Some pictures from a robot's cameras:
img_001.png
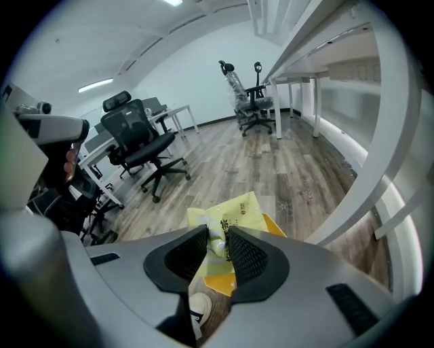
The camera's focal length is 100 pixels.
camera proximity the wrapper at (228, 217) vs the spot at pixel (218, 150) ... The wrapper at (228, 217)
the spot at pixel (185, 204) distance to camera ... 778 millimeters
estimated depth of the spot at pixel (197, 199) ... 784 millimeters
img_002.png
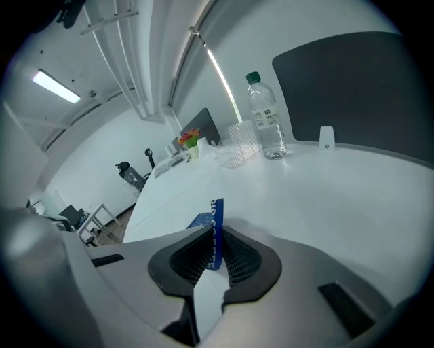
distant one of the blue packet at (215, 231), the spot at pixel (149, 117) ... The spot at pixel (149, 117)
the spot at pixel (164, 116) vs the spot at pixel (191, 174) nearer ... The spot at pixel (191, 174)
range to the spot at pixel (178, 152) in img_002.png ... 1736 millimeters
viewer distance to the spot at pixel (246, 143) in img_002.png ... 333 millimeters
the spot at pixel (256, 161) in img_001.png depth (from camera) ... 930 millimeters
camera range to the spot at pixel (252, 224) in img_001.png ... 115 millimeters
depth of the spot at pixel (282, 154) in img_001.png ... 885 millimeters
